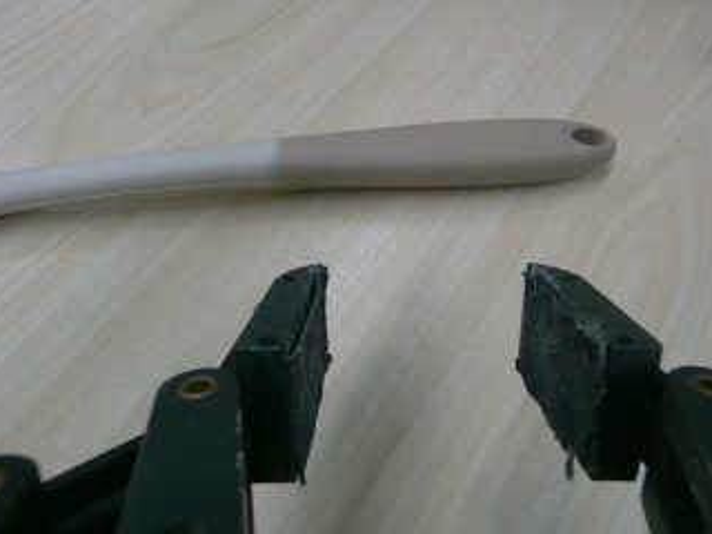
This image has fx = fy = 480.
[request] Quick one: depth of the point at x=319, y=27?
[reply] 8.2in
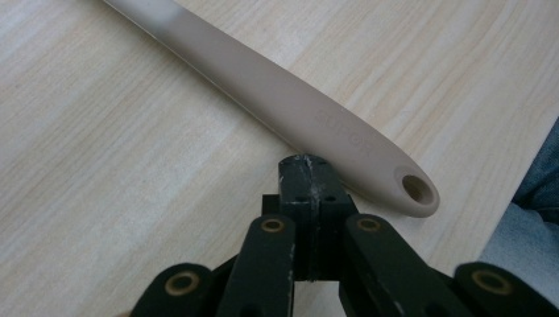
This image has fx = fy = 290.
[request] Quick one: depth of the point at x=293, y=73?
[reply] 4.9in
